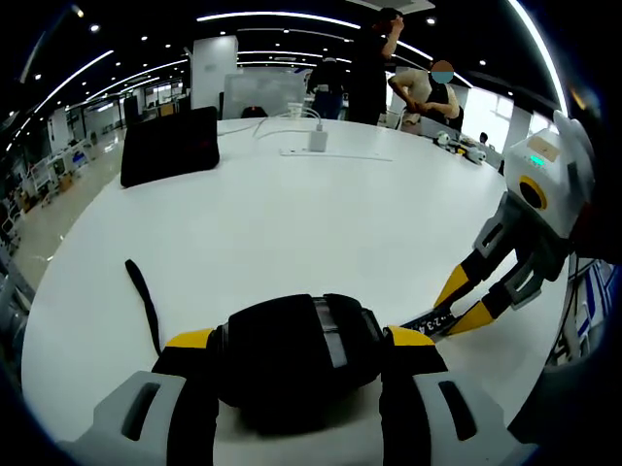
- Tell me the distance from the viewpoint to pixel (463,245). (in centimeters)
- About 25.7 cm.
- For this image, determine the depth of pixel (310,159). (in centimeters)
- About 43.6 cm.
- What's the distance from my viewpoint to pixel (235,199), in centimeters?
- About 28.6 cm.
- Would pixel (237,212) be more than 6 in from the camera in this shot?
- Yep.
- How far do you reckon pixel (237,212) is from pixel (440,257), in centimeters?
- About 27.9 cm.
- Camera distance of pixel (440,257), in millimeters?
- About 231 mm.
